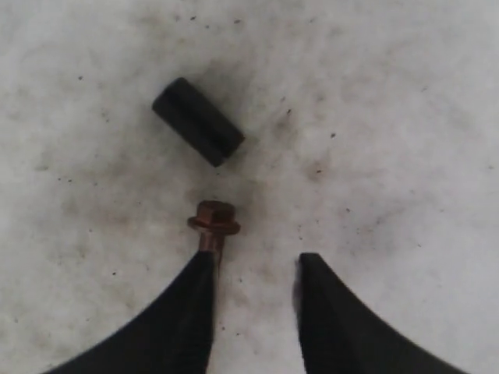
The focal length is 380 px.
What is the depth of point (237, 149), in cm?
15.9
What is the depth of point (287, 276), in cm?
16.4
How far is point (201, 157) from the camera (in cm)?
15.7
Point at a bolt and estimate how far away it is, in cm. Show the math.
Pixel: (214, 221)
Edge pixels: (199, 242), (228, 204)
Span in pixels = sqrt((228 - 199)^2 + (242 - 204)^2) = 48 px
True span: about 1.9 cm
Depth = focal length * true span / span in pixels = 380 * 1.9 / 48 = 15.0 cm
